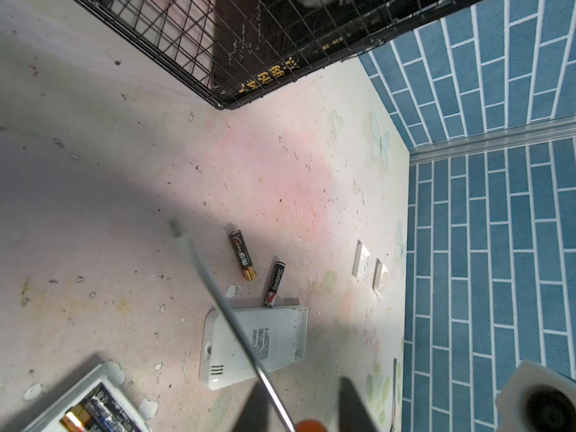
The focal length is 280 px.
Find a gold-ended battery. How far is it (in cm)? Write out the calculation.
Pixel: (243, 255)
Opposite edges: (233, 230), (251, 280)
Apparent size = sqrt((251 - 233)^2 + (280 - 230)^2) = 53 px
Real size: about 4.6 cm
Distance = focal length * real size / apparent size = 280 * 4.6 / 53 = 24.3 cm
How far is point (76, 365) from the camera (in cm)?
15.4
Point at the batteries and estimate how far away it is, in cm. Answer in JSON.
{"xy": [101, 418], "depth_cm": 15.2}
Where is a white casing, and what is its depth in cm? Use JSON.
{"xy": [258, 340], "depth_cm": 24.4}
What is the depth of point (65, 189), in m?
0.153
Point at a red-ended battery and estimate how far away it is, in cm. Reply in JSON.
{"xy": [274, 283], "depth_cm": 27.8}
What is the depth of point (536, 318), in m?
0.576
